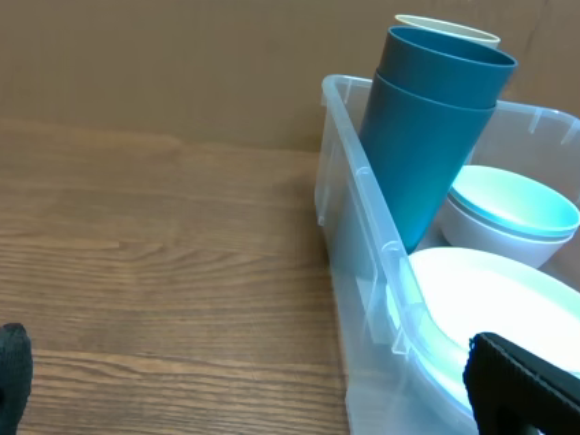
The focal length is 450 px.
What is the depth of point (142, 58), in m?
0.559
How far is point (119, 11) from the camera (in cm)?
53.1
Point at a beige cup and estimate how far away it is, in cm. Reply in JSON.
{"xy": [471, 37], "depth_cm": 34.3}
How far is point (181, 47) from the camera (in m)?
0.554
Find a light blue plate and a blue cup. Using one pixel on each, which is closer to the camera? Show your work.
Light blue plate: at (494, 193), depth ≈ 42.8 cm
Blue cup: at (456, 71), depth ≈ 28.2 cm
Compare the depths: 28.2 < 42.8
Closer: blue cup
